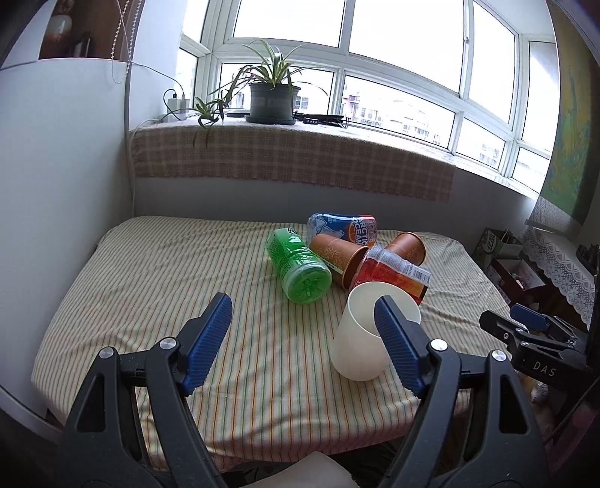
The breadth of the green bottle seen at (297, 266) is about 6 centimeters.
